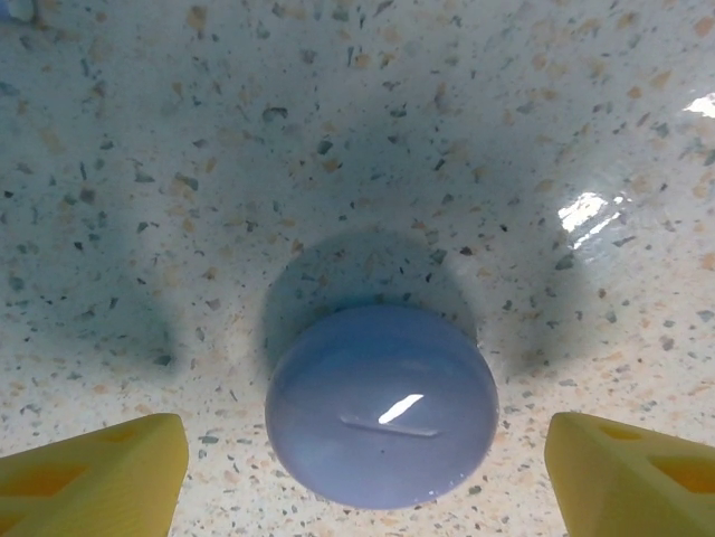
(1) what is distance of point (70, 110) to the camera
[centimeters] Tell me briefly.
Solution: Relative to the camera, point (70, 110) sits at a depth of 7.9 centimeters.
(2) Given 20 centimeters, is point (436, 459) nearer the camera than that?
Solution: Yes
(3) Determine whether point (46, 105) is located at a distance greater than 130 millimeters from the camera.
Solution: No
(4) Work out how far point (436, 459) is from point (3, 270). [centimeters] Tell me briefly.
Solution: distance from point (436, 459) to point (3, 270) is roughly 10.1 centimeters
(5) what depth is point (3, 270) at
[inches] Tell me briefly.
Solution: Point (3, 270) appears at a camera distance of 3.7 inches.
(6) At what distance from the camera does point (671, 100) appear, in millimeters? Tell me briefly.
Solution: Point (671, 100) is at a depth of 77 millimeters.
